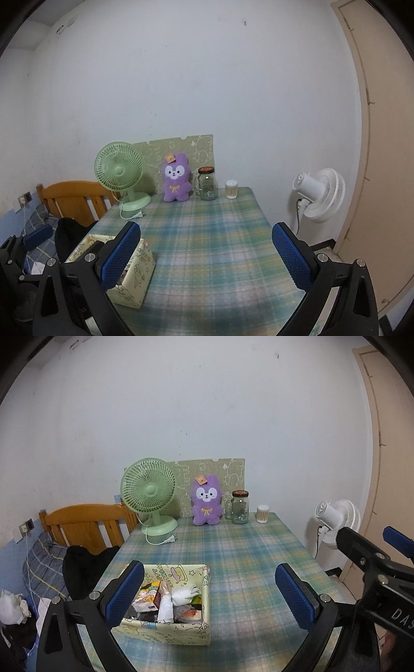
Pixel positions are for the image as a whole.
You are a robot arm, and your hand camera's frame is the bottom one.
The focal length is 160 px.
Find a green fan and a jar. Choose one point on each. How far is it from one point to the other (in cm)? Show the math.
Green fan: pixel (148, 491), depth ≈ 53.2 cm
Jar: pixel (240, 506), depth ≈ 68.5 cm
Difference in the image plane ≈ 35.3 cm
Depth difference = 68.5 - 53.2 = 15.3 cm
Total distance = sqrt(difference in the image plane^2 + depth difference^2) = sqrt(35.3^2 + 15.3^2) = 38.5 cm
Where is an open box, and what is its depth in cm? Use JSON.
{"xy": [181, 633], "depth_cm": 20.8}
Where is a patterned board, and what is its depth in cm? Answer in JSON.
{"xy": [232, 475], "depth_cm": 74.4}
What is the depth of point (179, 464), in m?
0.713
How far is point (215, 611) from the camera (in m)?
0.324
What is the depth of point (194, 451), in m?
0.689
